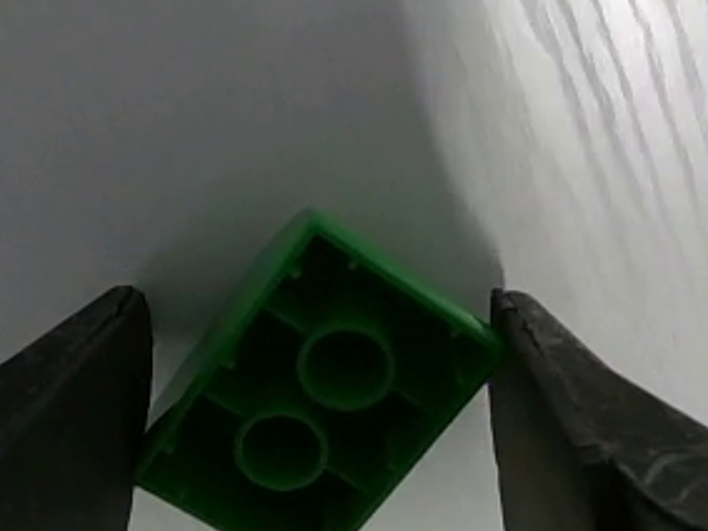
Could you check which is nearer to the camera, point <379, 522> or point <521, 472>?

point <521, 472>

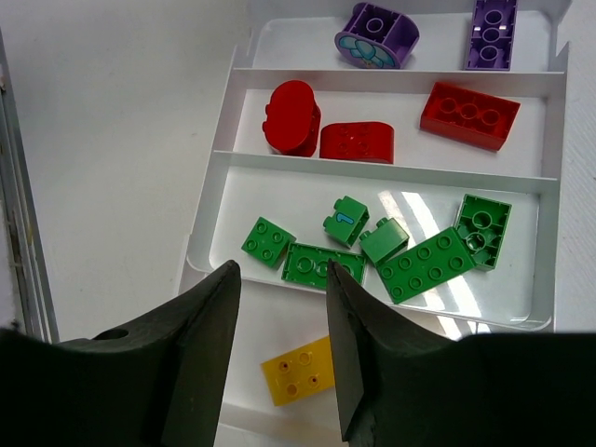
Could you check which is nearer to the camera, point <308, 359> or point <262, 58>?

point <308, 359>

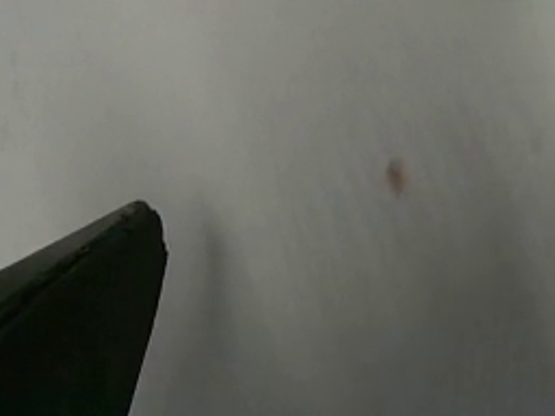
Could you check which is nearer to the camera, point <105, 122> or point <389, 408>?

point <389, 408>

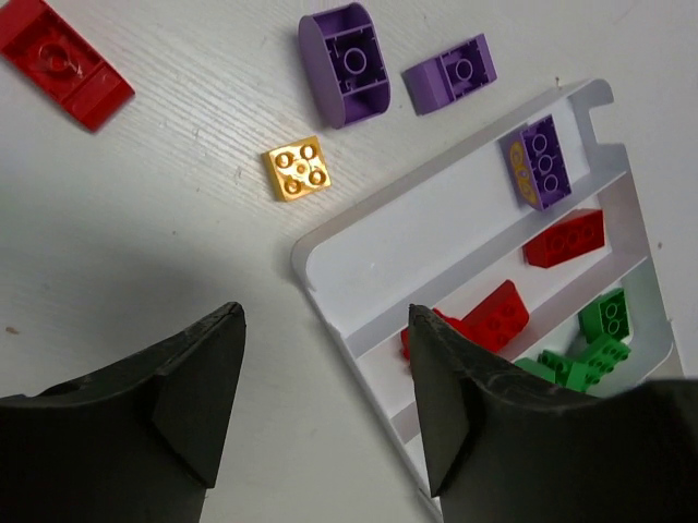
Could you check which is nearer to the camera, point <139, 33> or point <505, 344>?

point <139, 33>

